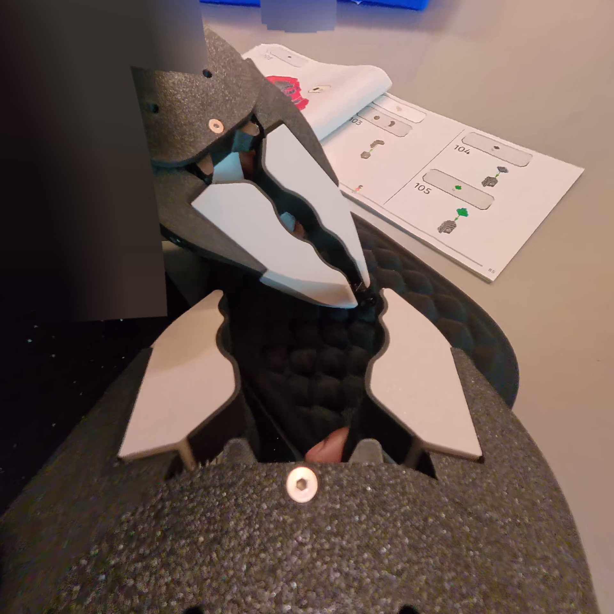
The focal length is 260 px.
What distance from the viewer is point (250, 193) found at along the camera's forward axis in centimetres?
11.5

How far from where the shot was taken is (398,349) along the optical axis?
0.289 feet

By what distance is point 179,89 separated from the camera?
0.10m

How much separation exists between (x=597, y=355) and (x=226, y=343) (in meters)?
0.20

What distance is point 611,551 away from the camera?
0.362 feet

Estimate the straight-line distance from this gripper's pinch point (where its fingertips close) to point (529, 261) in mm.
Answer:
151

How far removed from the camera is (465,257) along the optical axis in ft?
0.57

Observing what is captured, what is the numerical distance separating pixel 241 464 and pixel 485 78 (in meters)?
0.37

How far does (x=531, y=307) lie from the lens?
15.7 cm

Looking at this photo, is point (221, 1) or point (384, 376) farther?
point (221, 1)

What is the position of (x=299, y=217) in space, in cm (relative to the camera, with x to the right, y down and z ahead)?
(-0.4, -4.8, 13.8)

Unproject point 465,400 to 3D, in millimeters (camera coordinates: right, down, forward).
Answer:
(44, 26, 71)

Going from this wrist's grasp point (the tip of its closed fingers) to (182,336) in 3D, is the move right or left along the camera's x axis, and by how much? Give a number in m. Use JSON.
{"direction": "left", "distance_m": 0.043}

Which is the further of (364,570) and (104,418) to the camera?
(104,418)

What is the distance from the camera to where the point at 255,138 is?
12.2cm

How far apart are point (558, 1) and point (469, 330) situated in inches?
17.49

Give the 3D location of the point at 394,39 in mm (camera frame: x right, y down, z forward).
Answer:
(102, -310, 298)

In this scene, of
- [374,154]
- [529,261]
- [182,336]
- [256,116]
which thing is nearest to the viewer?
[182,336]

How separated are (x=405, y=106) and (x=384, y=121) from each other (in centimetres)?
2.8

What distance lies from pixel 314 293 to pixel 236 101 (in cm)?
9.1

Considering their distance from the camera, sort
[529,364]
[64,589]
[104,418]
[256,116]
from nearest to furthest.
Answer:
[64,589] < [104,418] < [256,116] < [529,364]

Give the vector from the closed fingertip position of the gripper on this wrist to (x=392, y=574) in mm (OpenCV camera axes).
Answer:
(15, 50, -105)

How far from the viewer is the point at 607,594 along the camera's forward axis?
0.10m

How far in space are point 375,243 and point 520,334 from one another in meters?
0.10

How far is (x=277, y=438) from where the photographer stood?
0.428 feet

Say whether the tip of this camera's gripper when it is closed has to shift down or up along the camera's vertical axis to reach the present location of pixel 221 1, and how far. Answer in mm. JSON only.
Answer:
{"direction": "up", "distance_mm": 445}

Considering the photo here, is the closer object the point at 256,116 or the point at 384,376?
the point at 384,376
